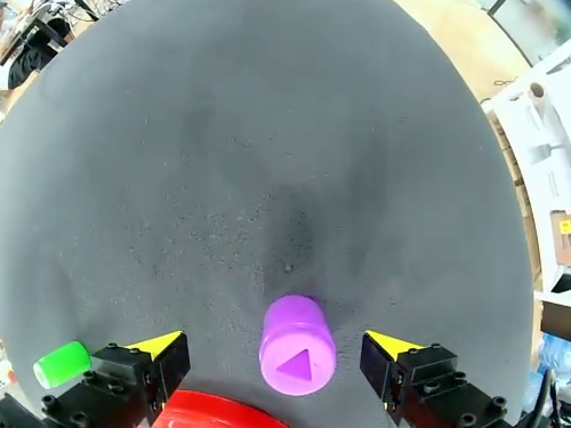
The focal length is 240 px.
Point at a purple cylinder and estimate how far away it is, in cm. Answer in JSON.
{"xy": [297, 345], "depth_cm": 8.3}
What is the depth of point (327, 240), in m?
0.131
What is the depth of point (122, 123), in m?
0.134
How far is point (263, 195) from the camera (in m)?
0.132
